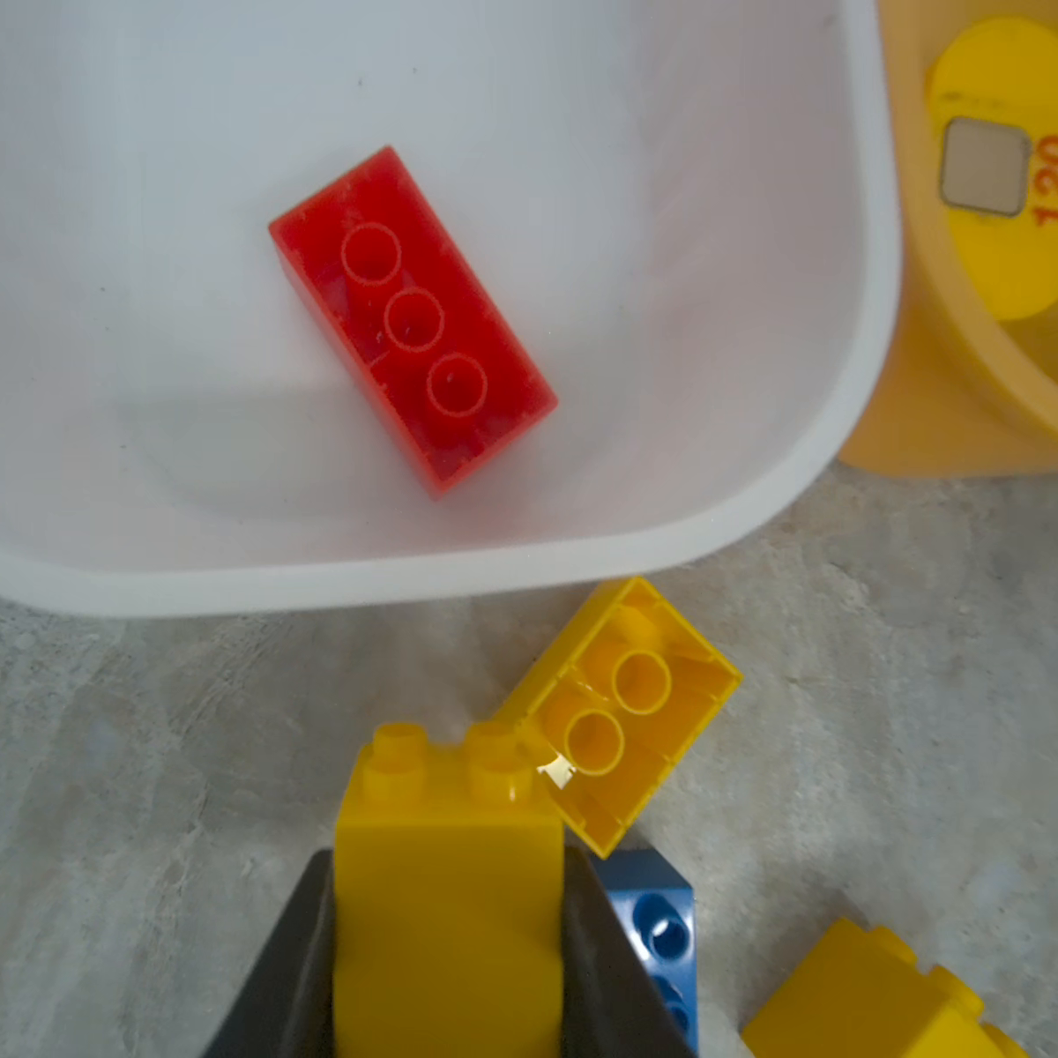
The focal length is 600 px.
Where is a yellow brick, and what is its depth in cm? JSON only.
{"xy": [448, 843], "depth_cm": 8.1}
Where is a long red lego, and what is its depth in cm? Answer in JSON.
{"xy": [400, 306], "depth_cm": 12.8}
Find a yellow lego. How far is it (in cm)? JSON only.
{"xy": [859, 1004], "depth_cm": 13.2}
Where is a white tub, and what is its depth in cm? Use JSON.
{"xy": [65, 380], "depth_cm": 13.5}
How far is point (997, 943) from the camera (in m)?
0.153
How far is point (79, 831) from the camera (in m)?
0.139
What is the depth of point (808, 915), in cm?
15.0
